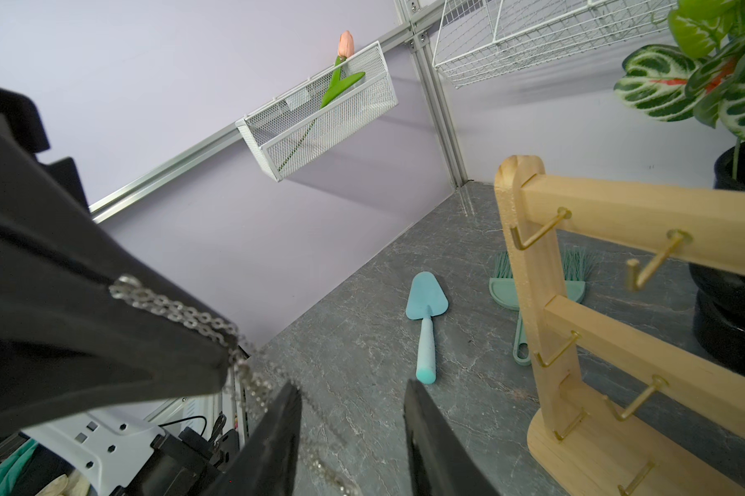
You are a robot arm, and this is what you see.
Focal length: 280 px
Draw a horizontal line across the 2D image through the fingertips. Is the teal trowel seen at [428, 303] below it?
no

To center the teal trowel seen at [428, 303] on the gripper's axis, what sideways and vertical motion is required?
5.2 inches right, 8.5 inches down

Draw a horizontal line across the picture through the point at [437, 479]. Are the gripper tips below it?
no

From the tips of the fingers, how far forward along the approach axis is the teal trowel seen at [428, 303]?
approximately 12.6 inches

